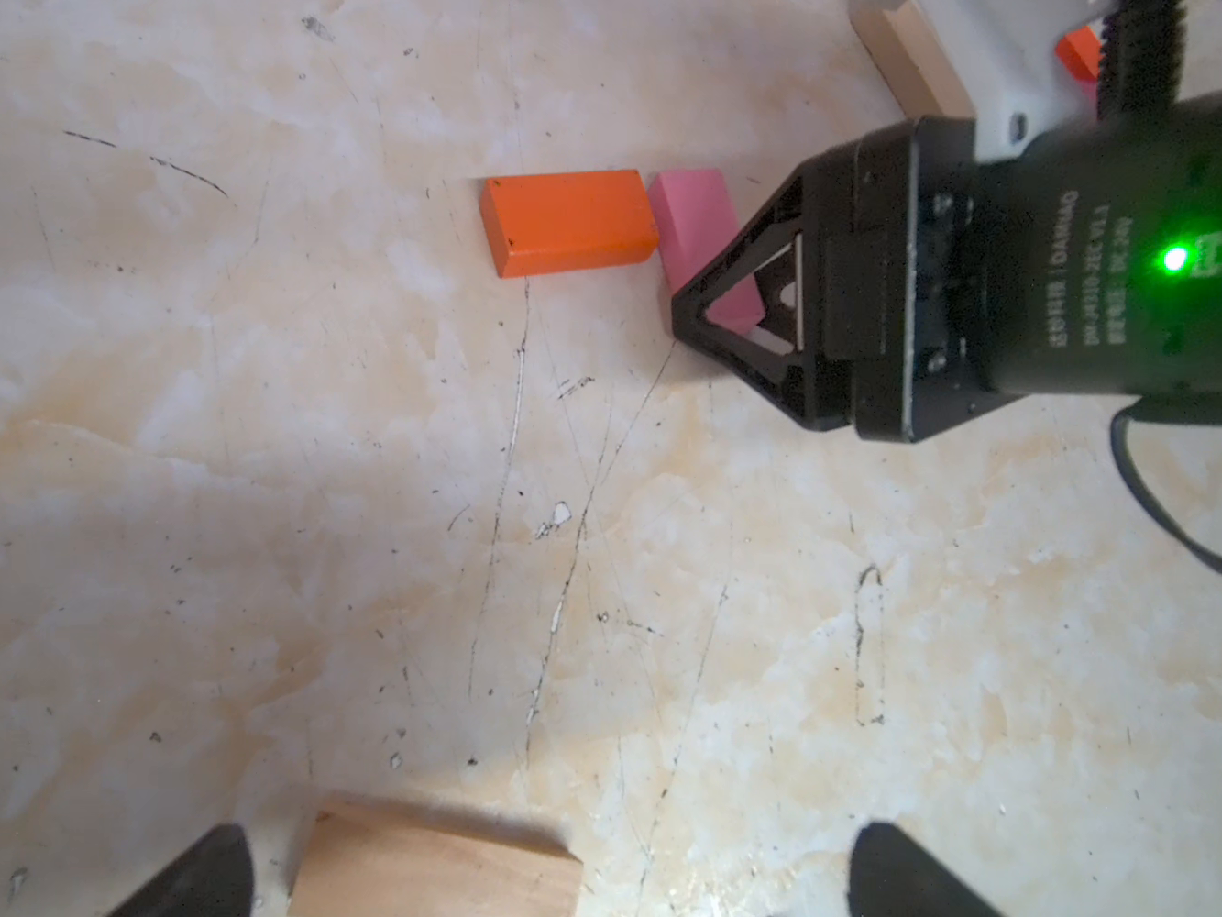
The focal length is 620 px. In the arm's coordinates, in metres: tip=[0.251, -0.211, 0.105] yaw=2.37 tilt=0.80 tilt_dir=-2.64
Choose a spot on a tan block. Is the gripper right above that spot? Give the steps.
Tan block: at (435, 878)
Spot straight below the gripper: (455, 787)
Offset right in the image ≈ -0.006 m
Offset up in the image ≈ -0.020 m
Image right, in the arm's axes = (cos(yaw), sin(yaw)) = (cos(2.37), sin(2.37)) = (-0.717, 0.697)
Image up, in the arm's axes = (-sin(yaw), cos(yaw)) = (-0.697, -0.717)
Move = offset right × image right + offset up × image up = -0.006 × (-0.717, 0.697) + (-0.020) × (-0.697, -0.717) = (0.018, 0.010) m
Goal = tip + move = (0.251, -0.211) + (0.018, 0.010) = (0.269, -0.201) m
Distance to move = √(0.018² + 0.010²) = 0.021 m
Lined up (within 0.02 m)? 0.021 ≥ 0.02, so no
